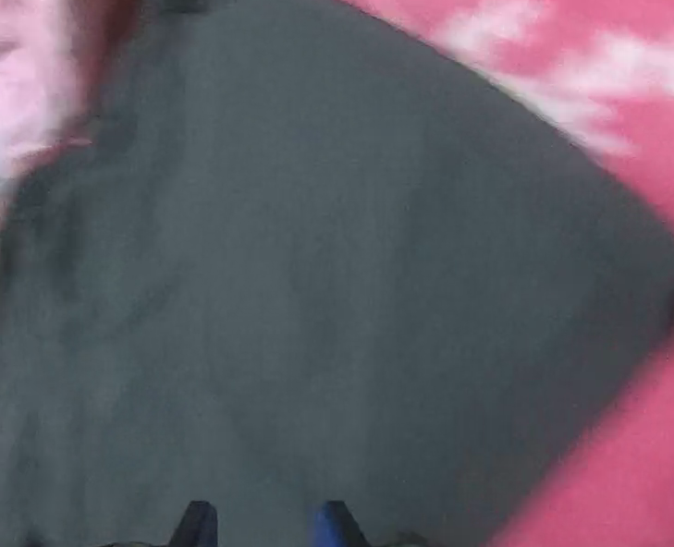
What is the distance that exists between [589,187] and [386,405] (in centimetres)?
9.1

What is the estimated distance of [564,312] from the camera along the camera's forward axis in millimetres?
177

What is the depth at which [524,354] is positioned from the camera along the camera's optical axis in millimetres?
182

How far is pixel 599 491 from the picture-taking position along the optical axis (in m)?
0.15

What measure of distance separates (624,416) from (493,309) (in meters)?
0.05

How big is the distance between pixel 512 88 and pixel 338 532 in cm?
16.5

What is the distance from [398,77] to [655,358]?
152 millimetres

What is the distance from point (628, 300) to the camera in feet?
0.53

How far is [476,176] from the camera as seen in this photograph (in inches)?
8.50

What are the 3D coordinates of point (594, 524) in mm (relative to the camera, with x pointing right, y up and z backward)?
(64, -58, -151)

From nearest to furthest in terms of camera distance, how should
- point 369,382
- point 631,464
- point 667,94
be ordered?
1. point 631,464
2. point 667,94
3. point 369,382

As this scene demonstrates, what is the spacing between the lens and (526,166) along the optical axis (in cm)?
20.1

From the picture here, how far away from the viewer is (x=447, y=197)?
222 mm

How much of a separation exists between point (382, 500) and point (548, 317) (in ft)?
0.25

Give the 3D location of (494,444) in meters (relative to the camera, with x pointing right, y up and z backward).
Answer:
(0.043, -0.046, -0.181)

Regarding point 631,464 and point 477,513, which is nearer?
point 631,464

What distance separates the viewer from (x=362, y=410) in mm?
221

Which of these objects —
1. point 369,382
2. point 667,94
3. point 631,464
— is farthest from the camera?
point 369,382

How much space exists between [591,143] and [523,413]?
81 mm

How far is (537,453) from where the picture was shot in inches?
6.68

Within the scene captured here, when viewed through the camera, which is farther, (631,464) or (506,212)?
(506,212)

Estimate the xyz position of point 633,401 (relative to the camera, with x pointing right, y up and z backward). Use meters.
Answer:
(0.073, -0.029, -0.155)
